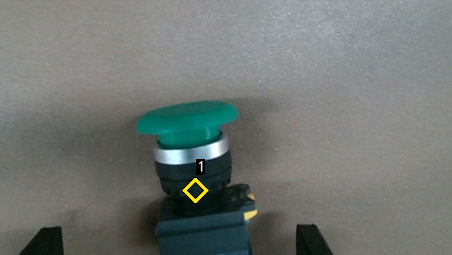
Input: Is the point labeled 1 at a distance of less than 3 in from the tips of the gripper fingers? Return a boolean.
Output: true
